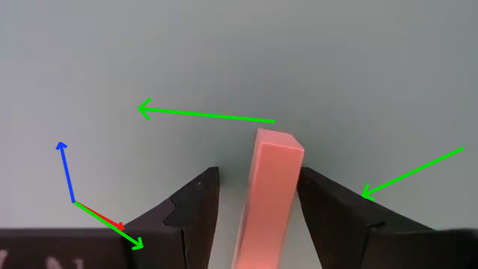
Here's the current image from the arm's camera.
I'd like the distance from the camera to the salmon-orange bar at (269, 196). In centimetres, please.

8.3 centimeters

